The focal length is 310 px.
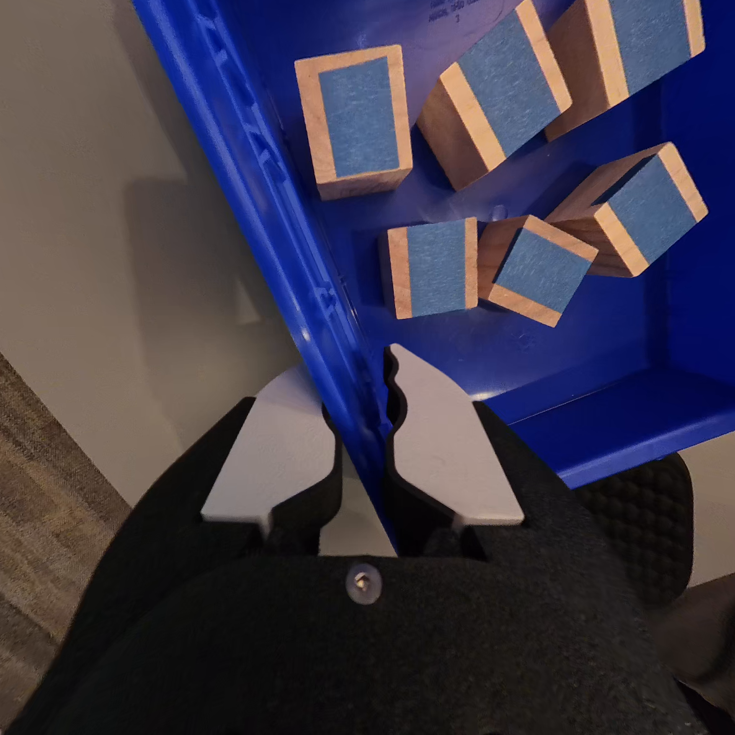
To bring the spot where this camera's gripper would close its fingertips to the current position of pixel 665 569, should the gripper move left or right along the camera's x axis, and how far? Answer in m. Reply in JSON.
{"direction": "right", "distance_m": 0.240}

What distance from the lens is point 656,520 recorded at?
0.749 feet

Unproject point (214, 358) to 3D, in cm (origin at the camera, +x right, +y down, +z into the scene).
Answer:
(-9.0, -0.5, 18.1)

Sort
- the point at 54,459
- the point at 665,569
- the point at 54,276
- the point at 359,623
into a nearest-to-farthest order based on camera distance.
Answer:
the point at 359,623, the point at 54,276, the point at 665,569, the point at 54,459

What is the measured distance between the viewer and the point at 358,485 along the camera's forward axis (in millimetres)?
219

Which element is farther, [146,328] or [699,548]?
[699,548]

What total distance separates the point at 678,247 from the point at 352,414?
0.696 ft

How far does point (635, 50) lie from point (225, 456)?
7.79 inches

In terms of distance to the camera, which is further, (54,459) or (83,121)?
(54,459)

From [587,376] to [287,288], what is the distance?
20.9cm

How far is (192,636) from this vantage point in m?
0.043

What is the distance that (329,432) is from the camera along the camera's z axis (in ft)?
0.272

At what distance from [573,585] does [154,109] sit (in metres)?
0.223

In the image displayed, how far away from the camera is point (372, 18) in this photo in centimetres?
13.7

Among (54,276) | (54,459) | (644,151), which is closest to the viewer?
(644,151)

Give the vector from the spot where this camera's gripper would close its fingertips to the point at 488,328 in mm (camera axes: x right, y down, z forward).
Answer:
(74, -16, 43)

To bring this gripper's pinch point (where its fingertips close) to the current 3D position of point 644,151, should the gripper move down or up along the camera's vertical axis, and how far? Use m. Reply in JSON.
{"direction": "up", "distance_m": 0.087}

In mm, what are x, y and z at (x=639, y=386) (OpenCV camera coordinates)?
(174, 12, 197)

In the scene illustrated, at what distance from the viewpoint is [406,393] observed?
98 millimetres

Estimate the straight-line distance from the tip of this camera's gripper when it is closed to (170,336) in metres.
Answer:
0.115

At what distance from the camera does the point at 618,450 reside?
169 millimetres

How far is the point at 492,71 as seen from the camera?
11.4 cm

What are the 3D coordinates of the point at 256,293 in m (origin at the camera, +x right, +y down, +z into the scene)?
(-0.061, -0.041, 0.171)

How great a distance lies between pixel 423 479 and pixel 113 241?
0.189 m

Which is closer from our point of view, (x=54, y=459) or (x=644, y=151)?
(x=644, y=151)

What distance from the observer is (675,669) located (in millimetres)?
342

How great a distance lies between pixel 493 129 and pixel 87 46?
0.175m
